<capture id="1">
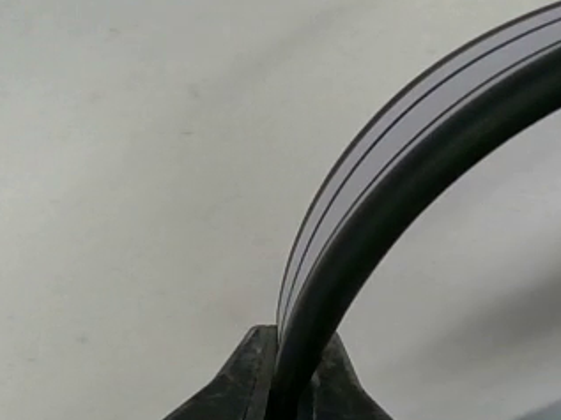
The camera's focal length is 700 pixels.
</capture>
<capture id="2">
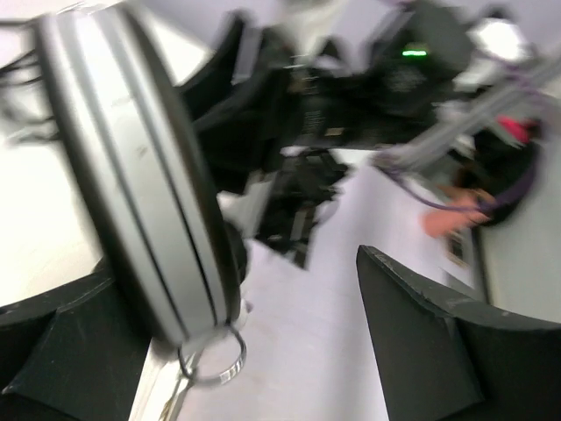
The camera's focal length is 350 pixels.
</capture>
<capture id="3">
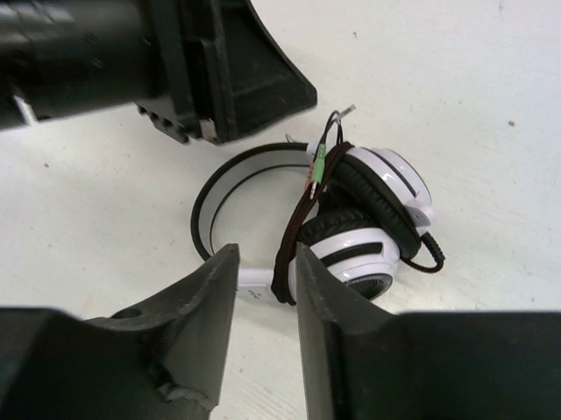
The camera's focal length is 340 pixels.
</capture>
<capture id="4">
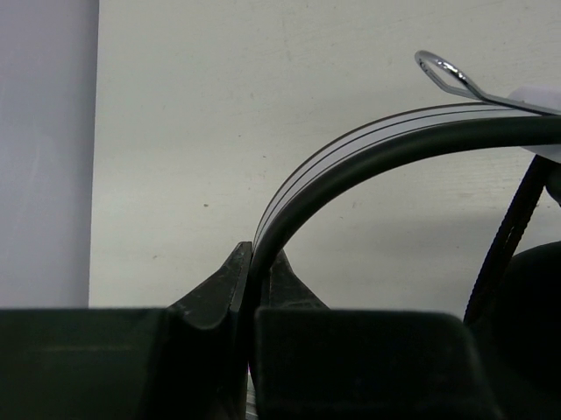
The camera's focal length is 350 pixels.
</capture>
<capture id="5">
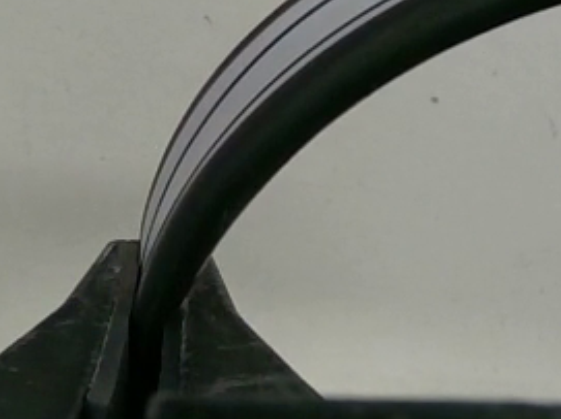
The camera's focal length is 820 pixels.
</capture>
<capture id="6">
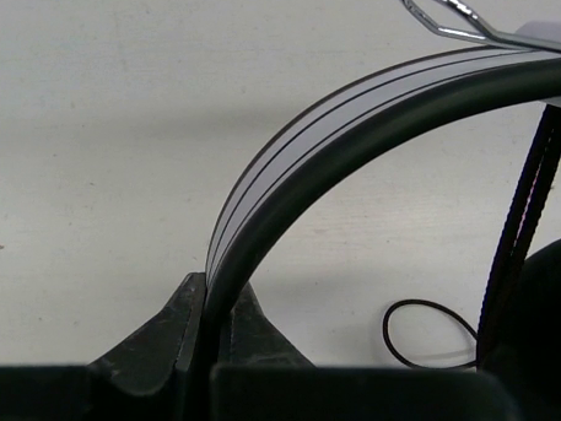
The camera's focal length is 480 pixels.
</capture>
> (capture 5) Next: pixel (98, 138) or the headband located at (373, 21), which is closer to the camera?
the headband located at (373, 21)
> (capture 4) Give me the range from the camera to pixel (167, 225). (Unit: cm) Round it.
49 centimetres
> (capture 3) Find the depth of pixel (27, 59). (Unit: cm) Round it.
13 centimetres
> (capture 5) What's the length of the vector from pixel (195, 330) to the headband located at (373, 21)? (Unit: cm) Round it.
4 centimetres
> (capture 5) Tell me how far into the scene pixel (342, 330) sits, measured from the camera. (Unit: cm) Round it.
60 centimetres
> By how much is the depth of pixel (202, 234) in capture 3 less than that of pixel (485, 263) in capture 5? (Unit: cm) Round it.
33 centimetres
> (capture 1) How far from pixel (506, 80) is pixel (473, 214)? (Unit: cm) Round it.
21 centimetres
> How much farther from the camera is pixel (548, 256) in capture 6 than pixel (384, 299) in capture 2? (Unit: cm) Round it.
7 centimetres
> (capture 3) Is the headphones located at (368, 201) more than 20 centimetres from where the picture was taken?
yes
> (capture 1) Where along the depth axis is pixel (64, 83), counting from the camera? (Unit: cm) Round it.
34 centimetres
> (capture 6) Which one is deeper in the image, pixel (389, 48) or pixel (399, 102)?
pixel (389, 48)
